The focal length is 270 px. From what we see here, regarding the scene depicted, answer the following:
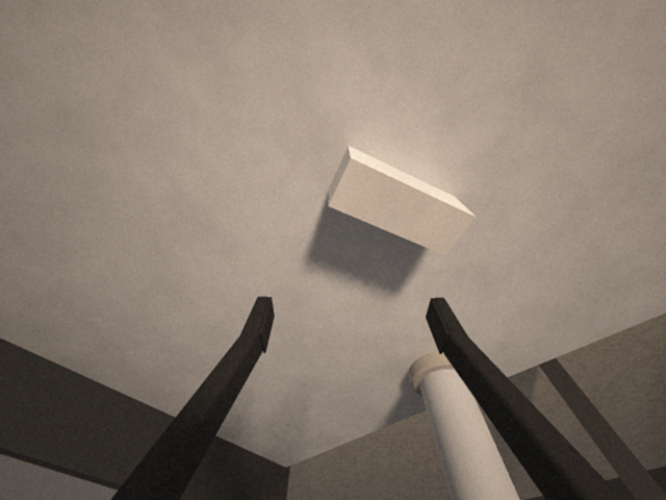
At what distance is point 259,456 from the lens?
0.56m

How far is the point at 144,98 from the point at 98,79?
0.113ft

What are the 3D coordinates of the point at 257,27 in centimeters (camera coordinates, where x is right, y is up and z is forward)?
(-5.5, 16.3, 19.7)

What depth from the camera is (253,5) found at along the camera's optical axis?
191 millimetres

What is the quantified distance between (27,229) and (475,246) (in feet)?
1.57

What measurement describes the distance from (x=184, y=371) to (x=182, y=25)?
0.43 meters

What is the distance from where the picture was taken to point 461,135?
0.770 ft

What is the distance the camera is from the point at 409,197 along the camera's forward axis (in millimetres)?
215

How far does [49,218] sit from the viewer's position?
0.915ft

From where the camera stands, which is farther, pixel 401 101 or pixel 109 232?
pixel 109 232

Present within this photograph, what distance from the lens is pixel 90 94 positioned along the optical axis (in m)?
0.22

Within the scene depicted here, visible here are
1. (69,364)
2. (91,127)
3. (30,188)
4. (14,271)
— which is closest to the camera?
(91,127)

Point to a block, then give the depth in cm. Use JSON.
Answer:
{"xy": [398, 202], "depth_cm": 21.7}

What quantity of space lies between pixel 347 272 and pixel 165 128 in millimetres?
222

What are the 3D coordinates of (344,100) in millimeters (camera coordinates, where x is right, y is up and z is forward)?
(10, 123, 221)

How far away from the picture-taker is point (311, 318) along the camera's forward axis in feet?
1.15

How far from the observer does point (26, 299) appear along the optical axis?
1.107 ft

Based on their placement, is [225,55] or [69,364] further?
[69,364]
